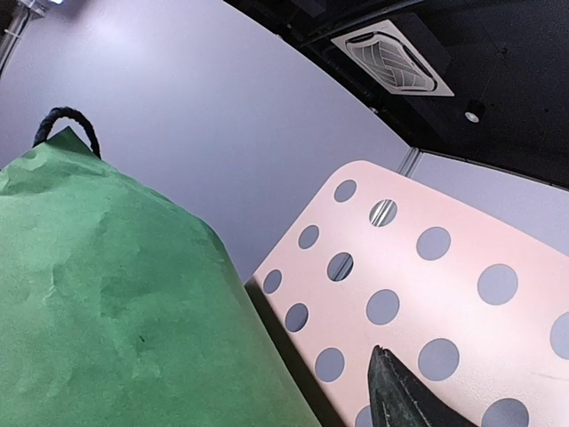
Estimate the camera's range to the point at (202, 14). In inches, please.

21 inches

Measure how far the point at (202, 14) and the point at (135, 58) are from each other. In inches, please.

7 inches

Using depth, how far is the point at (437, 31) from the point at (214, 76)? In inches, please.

108 inches

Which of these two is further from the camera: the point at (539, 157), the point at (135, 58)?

the point at (539, 157)

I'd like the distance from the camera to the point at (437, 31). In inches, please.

90 inches

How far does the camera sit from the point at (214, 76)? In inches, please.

23 inches

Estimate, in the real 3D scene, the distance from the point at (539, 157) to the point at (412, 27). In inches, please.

93 inches

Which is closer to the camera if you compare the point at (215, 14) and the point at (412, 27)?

the point at (215, 14)

